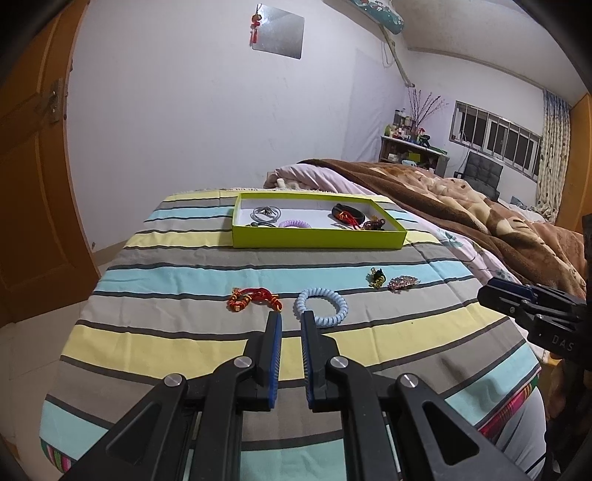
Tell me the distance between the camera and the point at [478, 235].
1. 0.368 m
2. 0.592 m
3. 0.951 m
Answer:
2. 0.592 m
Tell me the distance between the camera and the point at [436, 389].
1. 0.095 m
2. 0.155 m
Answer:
2. 0.155 m
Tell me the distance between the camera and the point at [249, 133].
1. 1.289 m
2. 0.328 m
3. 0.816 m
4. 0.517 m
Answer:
1. 1.289 m
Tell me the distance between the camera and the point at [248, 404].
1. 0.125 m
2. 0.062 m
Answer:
2. 0.062 m
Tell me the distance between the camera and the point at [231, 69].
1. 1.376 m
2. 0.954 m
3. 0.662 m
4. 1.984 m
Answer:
2. 0.954 m
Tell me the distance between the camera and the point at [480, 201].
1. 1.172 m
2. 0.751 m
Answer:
2. 0.751 m
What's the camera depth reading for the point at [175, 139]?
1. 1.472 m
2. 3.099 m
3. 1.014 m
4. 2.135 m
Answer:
3. 1.014 m
